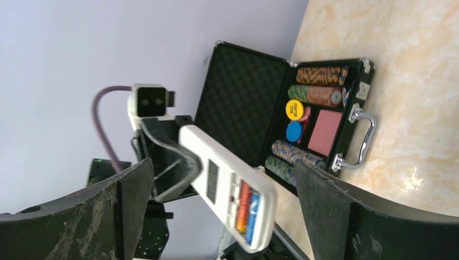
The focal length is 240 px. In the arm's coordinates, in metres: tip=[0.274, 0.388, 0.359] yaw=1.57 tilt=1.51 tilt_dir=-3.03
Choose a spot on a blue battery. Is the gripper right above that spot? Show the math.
Blue battery: at (254, 217)
Going straight down, the gripper lands at: (251, 170)
Offset right in the image ≈ -0.011 m
Offset up in the image ≈ -0.028 m
Image right, in the arm's axes = (cos(yaw), sin(yaw)) = (cos(1.57), sin(1.57)) = (0.001, 1.000)
Image up, in the arm's axes = (-sin(yaw), cos(yaw)) = (-1.000, 0.001)
Move = offset right * image right + offset up * image up = -0.011 * (0.001, 1.000) + (-0.028) * (-1.000, 0.001) = (0.028, -0.011) m
New position = tip + move = (0.274, 0.388) + (0.028, -0.011) = (0.302, 0.377) m
Distance to move = sqrt(0.028^2 + (-0.011)^2) = 0.030 m
Lined up (within 0.02 m)? 0.030 >= 0.02, so no
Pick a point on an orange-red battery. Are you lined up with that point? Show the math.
Orange-red battery: at (244, 207)
Going straight down, the gripper lands at: (251, 170)
Offset right in the image ≈ -0.017 m
Offset up in the image ≈ -0.020 m
Image right, in the arm's axes = (cos(yaw), sin(yaw)) = (cos(1.57), sin(1.57)) = (0.001, 1.000)
Image up, in the arm's axes = (-sin(yaw), cos(yaw)) = (-1.000, 0.001)
Move = offset right * image right + offset up * image up = -0.017 * (0.001, 1.000) + (-0.020) * (-1.000, 0.001) = (0.020, -0.017) m
New position = tip + move = (0.274, 0.388) + (0.020, -0.017) = (0.294, 0.371) m
Distance to move = sqrt(0.020^2 + (-0.017)^2) = 0.026 m
Lined up (within 0.02 m)? 0.026 >= 0.02, so no
